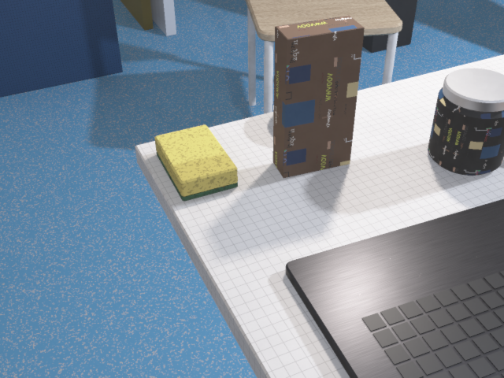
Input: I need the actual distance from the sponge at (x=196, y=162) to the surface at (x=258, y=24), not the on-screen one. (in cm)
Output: 123.7cm.
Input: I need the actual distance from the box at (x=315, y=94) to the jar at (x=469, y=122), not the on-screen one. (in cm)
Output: 17.8cm.
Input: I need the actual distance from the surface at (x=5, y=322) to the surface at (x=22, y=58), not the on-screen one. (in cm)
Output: 122.3cm.
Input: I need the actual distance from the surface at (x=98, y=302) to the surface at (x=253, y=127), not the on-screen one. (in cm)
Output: 94.5cm.
